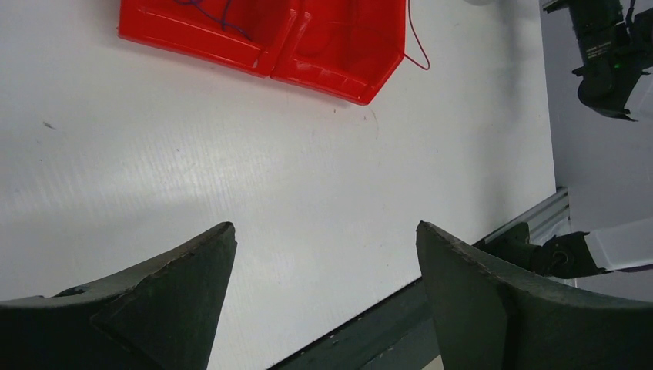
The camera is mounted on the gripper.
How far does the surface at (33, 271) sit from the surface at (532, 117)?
0.769m

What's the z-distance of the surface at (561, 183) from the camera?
0.748m

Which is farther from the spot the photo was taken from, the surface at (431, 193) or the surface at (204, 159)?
the surface at (431, 193)

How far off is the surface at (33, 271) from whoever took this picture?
0.241m

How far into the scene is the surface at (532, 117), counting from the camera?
0.653m

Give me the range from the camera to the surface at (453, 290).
0.106m

